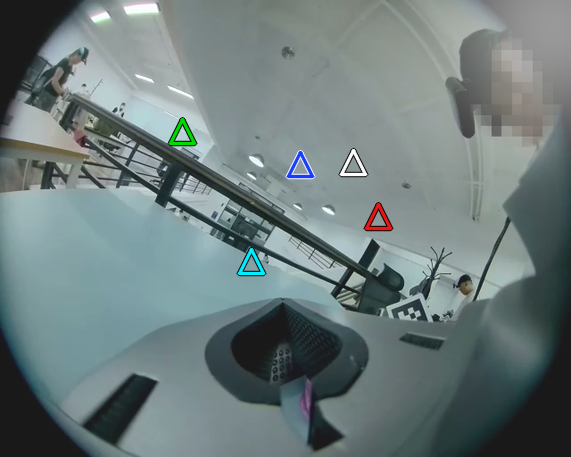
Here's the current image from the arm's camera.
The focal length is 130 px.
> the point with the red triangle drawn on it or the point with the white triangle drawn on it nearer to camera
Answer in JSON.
{"answer": "point with the white triangle drawn on it"}
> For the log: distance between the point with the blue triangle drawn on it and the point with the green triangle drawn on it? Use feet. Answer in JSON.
{"answer_ft": 14.5}
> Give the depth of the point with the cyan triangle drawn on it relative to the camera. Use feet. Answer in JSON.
{"answer_ft": 2.0}
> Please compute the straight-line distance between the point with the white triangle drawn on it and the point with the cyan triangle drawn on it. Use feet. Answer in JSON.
{"answer_ft": 12.6}
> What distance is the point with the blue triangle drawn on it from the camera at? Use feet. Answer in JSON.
{"answer_ft": 14.7}
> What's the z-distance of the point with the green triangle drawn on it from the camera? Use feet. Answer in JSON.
{"answer_ft": 11.1}
